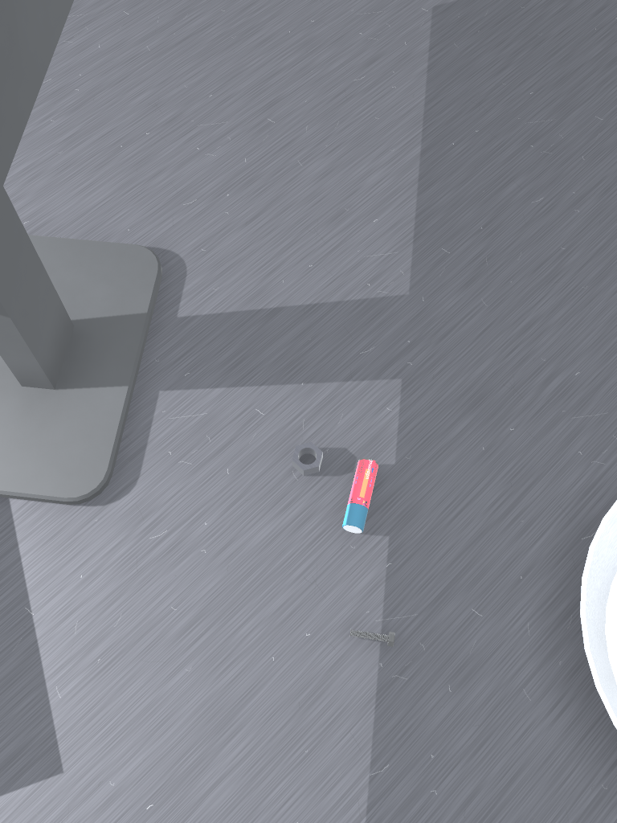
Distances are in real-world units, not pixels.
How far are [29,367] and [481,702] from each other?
37.1 centimetres

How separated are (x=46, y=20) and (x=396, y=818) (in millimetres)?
572

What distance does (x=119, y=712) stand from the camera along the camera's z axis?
0.495m

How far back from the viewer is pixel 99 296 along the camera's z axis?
0.623 meters

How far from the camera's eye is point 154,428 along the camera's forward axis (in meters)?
0.582

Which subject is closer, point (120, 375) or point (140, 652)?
point (140, 652)

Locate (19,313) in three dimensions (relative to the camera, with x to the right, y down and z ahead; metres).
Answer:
(-0.184, -0.062, 0.516)

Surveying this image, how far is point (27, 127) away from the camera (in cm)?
71.9

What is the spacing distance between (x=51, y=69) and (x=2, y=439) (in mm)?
384

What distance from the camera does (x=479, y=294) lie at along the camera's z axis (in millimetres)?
630

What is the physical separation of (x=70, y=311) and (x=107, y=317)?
1.17 inches

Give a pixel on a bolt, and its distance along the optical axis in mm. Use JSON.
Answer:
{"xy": [376, 636], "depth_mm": 508}

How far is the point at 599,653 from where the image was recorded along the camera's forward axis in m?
0.483

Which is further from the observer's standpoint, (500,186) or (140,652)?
(500,186)

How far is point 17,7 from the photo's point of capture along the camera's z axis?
0.526 metres

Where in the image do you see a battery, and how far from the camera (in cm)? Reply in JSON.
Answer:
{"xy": [360, 495], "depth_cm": 54.1}

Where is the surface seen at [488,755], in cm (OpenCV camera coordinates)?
(10.7, 20.5, 48.1)

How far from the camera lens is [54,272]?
63.4 centimetres
